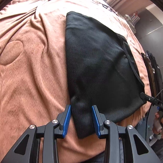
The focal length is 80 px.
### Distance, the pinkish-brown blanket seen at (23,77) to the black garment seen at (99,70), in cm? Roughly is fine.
13 centimetres.

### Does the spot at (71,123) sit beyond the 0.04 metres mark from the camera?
Yes.

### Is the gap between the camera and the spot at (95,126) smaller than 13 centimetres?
Yes.

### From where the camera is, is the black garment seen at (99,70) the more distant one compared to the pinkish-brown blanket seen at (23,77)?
Yes.

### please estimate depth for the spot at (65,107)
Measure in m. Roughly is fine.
0.11 metres.

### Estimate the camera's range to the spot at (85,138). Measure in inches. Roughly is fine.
4 inches.

